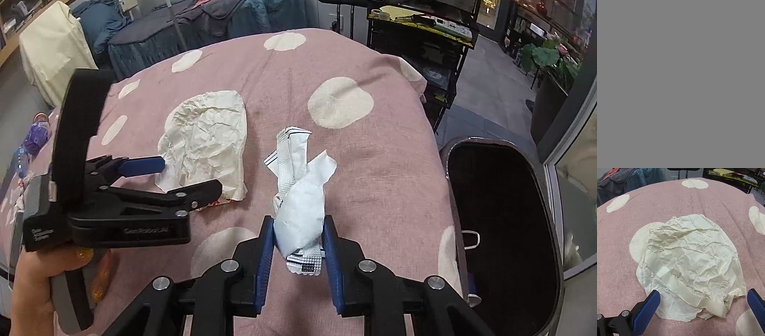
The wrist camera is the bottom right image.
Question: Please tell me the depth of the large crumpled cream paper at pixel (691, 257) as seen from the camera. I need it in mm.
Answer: 117

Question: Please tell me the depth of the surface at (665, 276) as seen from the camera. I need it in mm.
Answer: 121

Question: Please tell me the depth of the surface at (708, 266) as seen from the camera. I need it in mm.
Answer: 112

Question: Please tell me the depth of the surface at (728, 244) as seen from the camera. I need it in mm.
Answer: 124

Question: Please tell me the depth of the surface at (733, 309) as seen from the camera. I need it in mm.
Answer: 118

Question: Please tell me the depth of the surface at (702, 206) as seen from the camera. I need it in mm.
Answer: 177

